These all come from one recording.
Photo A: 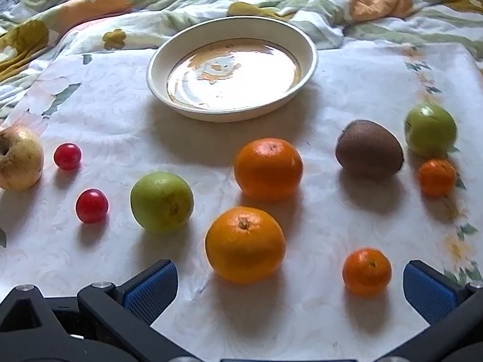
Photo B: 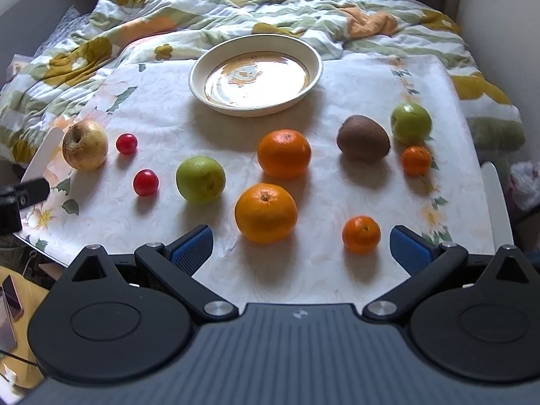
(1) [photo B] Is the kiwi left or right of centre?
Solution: Right.
